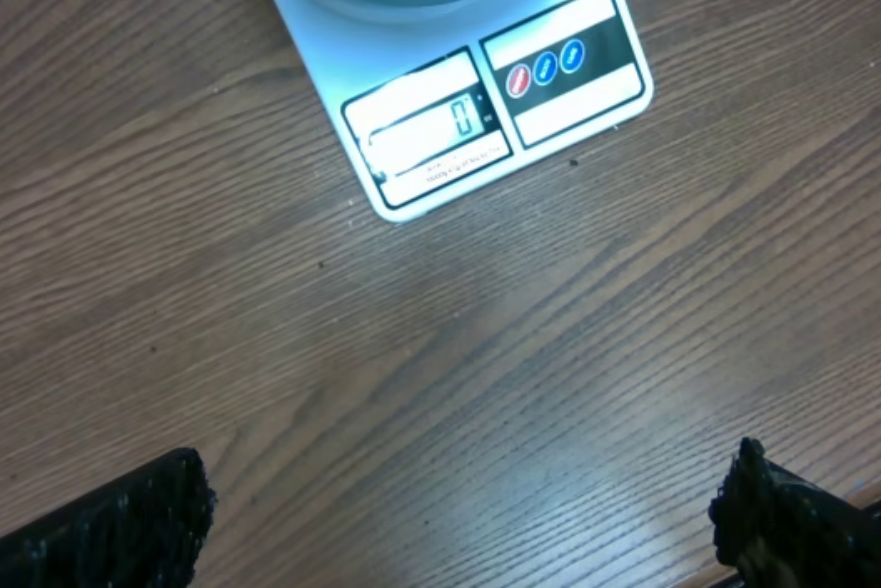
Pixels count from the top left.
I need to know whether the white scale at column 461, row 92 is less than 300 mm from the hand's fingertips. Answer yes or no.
Yes
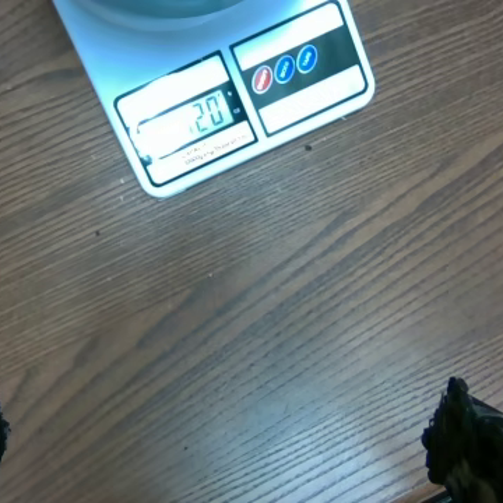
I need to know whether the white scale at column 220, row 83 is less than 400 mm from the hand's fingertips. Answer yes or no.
Yes
